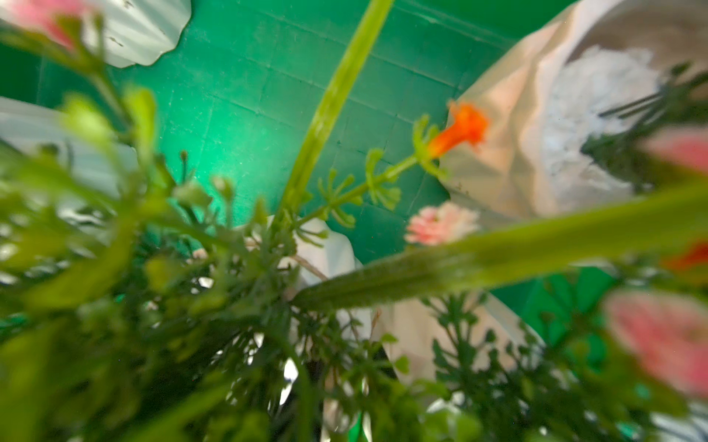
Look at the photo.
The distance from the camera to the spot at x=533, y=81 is 7.2 centimeters.
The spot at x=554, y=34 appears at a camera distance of 7.6 centimeters.
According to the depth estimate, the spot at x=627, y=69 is 8.4 centimeters from the camera.
